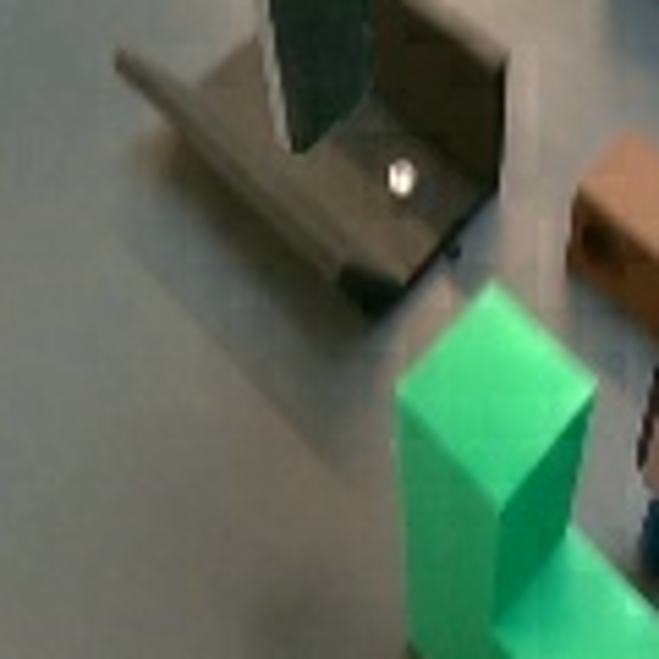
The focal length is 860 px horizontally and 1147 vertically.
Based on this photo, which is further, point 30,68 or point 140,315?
point 30,68

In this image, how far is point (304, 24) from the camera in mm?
156

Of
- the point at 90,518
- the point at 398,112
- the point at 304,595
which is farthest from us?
the point at 398,112

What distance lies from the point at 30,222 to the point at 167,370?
0.084m

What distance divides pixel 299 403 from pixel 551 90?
153 millimetres

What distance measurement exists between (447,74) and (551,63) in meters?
0.074

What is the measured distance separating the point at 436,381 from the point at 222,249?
0.570 ft

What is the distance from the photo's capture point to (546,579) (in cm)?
20.1

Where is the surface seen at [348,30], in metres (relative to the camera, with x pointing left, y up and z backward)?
(-0.004, 0.041, -0.161)

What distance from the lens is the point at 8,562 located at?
0.283 m

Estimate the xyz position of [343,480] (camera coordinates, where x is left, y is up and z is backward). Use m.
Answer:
(-0.005, -0.038, -0.282)

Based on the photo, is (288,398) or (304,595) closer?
(304,595)

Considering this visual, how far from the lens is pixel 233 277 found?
0.329 meters

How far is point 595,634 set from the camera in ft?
0.632

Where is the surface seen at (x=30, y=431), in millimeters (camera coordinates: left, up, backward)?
(102, -27, -307)

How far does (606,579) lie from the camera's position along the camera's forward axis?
199mm

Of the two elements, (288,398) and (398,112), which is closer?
(288,398)

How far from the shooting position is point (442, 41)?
313 millimetres

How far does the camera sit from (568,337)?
0.982 feet

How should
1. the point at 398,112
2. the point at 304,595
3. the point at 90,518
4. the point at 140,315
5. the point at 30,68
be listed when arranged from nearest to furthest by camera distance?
the point at 304,595
the point at 90,518
the point at 140,315
the point at 398,112
the point at 30,68

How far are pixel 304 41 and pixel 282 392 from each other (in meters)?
0.154

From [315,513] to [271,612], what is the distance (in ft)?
0.094

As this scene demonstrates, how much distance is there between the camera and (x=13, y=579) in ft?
0.917
